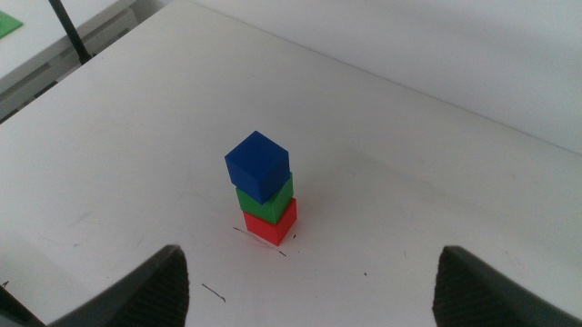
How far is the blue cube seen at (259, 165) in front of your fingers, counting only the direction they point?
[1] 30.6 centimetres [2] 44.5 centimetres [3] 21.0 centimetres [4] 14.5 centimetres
1
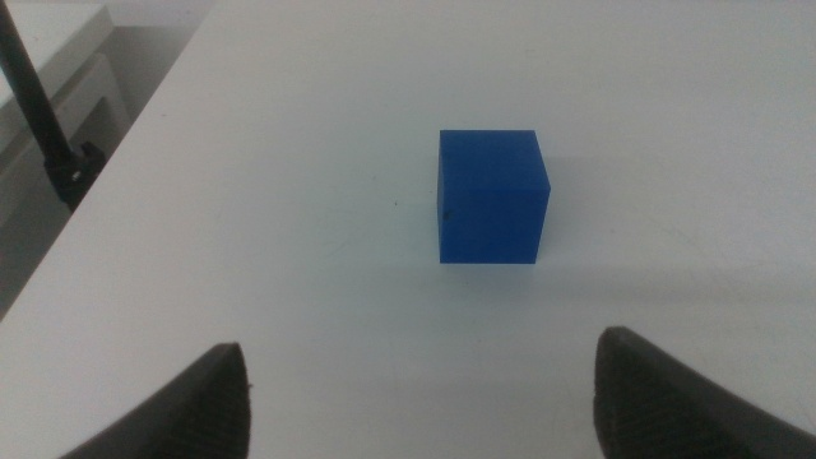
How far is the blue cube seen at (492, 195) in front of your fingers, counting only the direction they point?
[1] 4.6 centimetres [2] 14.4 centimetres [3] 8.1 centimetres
2
